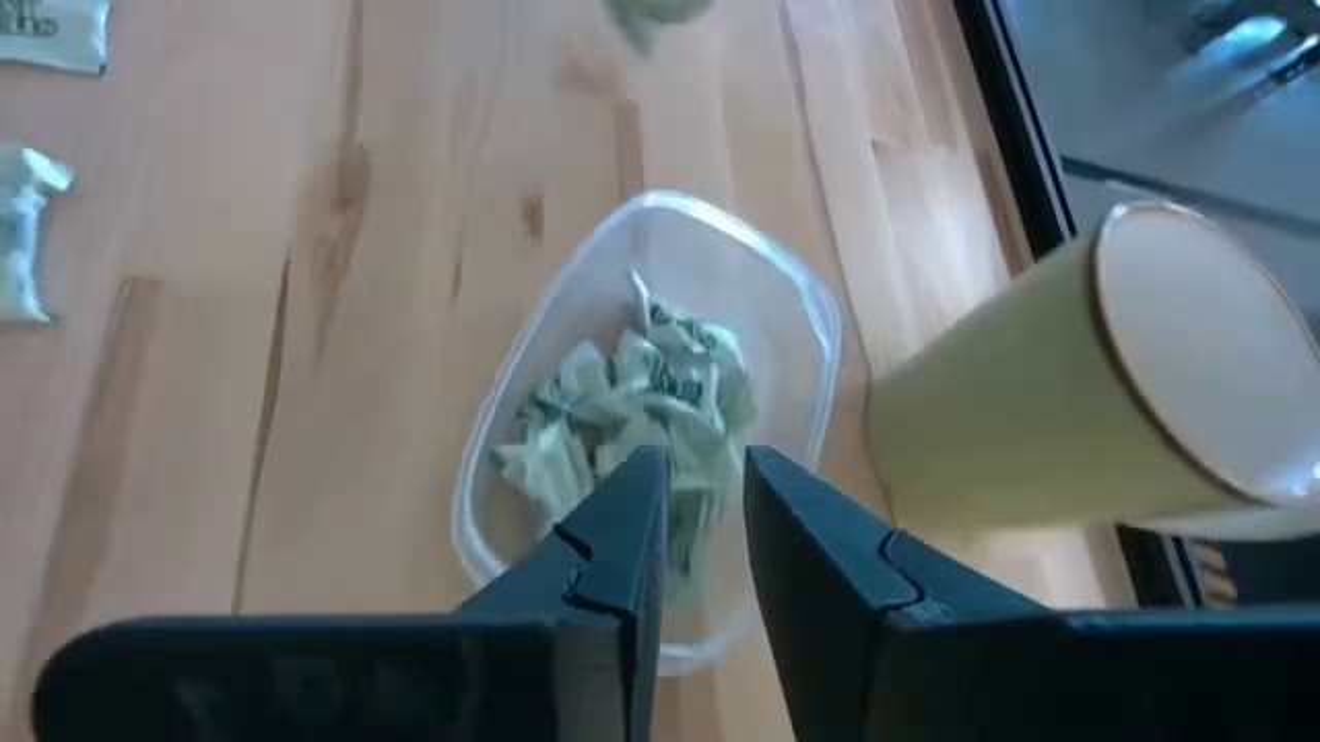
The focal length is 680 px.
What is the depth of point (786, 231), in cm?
30.9
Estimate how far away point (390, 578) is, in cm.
20.0
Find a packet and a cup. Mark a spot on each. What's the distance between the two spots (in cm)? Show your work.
Packet: at (52, 48), depth ~ 21.9 cm
Cup: at (1110, 400), depth ~ 17.9 cm
Offset across the image ~ 33.9 cm
Depth offset = 21.9 - 17.9 = 4.0 cm
Distance = sqrt(offset across the image**2 + depth offset**2) = sqrt(33.9**2 + 4.0**2) = 34.1 cm
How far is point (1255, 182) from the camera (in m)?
2.315
